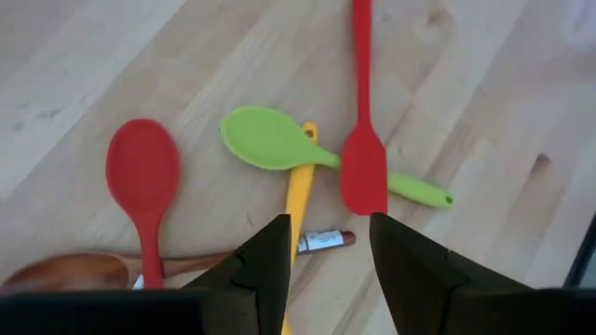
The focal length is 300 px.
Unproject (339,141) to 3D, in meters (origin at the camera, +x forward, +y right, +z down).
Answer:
(0.237, 0.031, -0.022)

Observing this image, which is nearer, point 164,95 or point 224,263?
point 224,263

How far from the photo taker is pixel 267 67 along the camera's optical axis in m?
0.227

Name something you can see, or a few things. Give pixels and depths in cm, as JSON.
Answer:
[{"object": "brown wooden spoon", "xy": [65, 273], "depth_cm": 17.6}, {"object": "red spoon", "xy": [142, 181], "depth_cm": 18.7}, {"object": "green spoon", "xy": [280, 143], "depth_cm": 20.8}, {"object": "red spatula", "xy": [363, 140], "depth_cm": 22.3}, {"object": "yellow spatula", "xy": [298, 199], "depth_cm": 21.3}]

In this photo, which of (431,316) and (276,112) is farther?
(276,112)

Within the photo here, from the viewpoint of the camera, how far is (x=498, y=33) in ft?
0.937

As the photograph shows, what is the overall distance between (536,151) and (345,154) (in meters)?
0.208

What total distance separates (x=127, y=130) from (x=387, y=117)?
0.192m

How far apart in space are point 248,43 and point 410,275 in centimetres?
20.5

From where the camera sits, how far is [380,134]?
0.247 metres

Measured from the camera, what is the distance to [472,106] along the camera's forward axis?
272mm

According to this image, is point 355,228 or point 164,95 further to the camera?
point 355,228

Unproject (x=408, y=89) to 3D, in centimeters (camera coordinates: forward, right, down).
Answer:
(25.6, 9.2, -6.9)

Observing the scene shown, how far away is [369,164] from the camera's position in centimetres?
22.0

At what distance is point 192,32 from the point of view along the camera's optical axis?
0.215 meters

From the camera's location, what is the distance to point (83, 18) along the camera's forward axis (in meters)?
0.198

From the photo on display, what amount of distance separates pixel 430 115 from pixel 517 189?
11.2 centimetres

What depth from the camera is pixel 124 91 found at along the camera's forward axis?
0.202m
